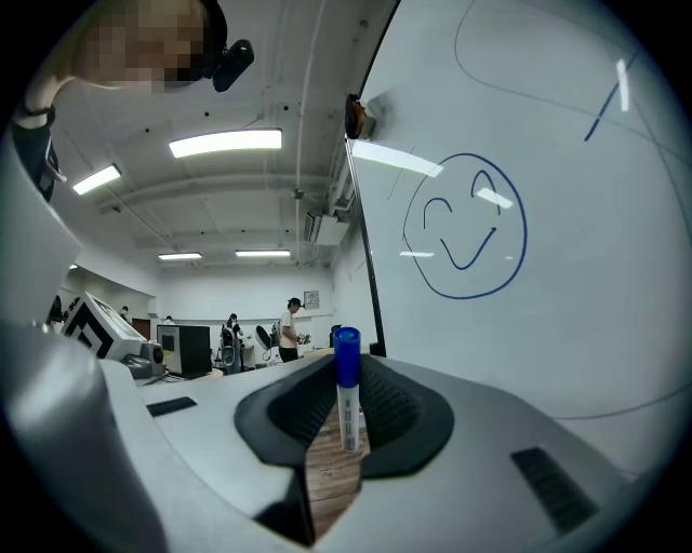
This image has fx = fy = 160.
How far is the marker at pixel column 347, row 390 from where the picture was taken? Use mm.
105 millimetres or so.
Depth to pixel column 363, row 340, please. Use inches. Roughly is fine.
About 116 inches.
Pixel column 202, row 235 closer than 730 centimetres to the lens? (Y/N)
Y.
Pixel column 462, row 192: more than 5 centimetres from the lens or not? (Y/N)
Y.
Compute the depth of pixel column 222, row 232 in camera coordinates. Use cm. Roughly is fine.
Its depth is about 334 centimetres.
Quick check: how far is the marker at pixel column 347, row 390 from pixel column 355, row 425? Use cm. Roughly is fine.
That's roughly 4 centimetres.
